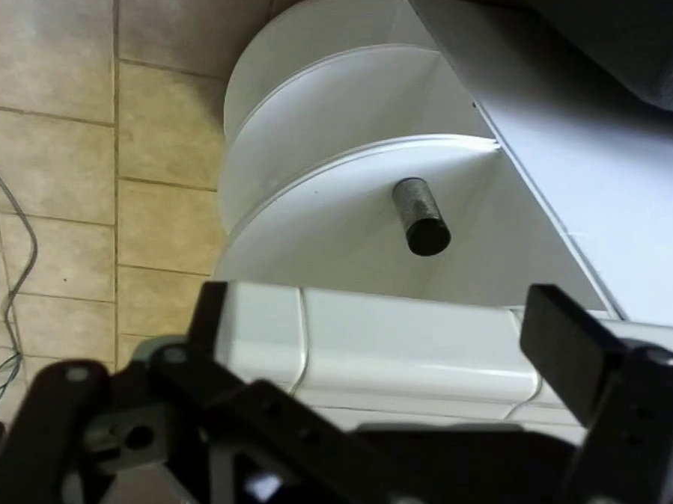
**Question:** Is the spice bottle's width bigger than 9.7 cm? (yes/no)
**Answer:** No

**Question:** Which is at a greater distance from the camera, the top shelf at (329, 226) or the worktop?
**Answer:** The top shelf

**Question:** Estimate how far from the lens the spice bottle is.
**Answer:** 59.6 cm

